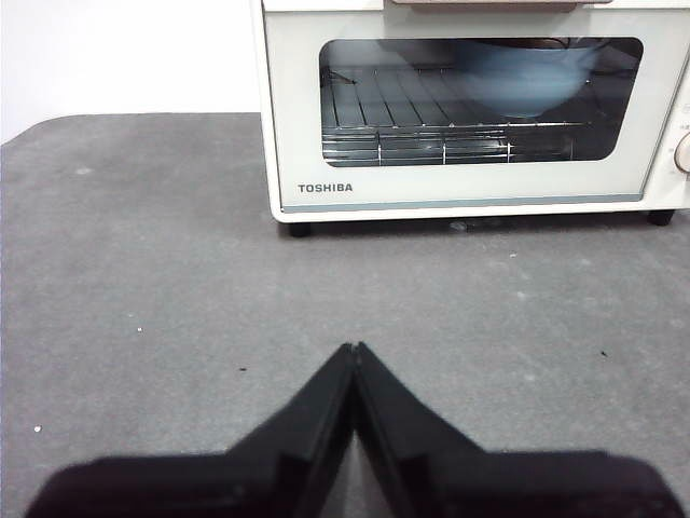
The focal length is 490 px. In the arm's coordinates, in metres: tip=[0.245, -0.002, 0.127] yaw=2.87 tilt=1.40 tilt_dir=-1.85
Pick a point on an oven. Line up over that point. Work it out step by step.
Oven: at (535, 97)
Where the gripper would land: below the picture
Offset right in the picture ~ 0.129 m
Offset up in the picture ~ 0.270 m
Picture right, in the arm's axes = (cos(yaw), sin(yaw)) = (cos(2.87), sin(2.87)) = (-0.963, 0.268)
Picture up, in the arm's axes = (-sin(yaw), cos(yaw)) = (-0.268, -0.963)
Move = offset right * picture right + offset up * picture up = 0.129 * (-0.963, 0.268) + 0.270 * (-0.268, -0.963) = (-0.197, -0.225) m
Target = tip + move = (0.245, -0.002) + (-0.197, -0.225) = (0.048, -0.227) m
Distance to move = sqrt((-0.197)**2 + (-0.225)**2) = 0.299 m
Lined up before the move (within 0.02 m)? 0.299 >= 0.02, so no
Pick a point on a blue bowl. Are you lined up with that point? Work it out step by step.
Blue bowl: at (515, 81)
Where the gripper would land: below the picture
Offset right in the picture ~ 0.113 m
Offset up in the picture ~ 0.267 m
Picture right, in the arm's axes = (cos(yaw), sin(yaw)) = (cos(2.87), sin(2.87)) = (-0.963, 0.268)
Picture up, in the arm's axes = (-sin(yaw), cos(yaw)) = (-0.268, -0.963)
Move = offset right * picture right + offset up * picture up = 0.113 * (-0.963, 0.268) + 0.267 * (-0.268, -0.963) = (-0.180, -0.227) m
Target = tip + move = (0.245, -0.002) + (-0.180, -0.227) = (0.065, -0.229) m
Distance to move = sqrt((-0.180)**2 + (-0.227)**2) = 0.290 m
Lined up (within 0.02 m)? 0.290 >= 0.02, so no
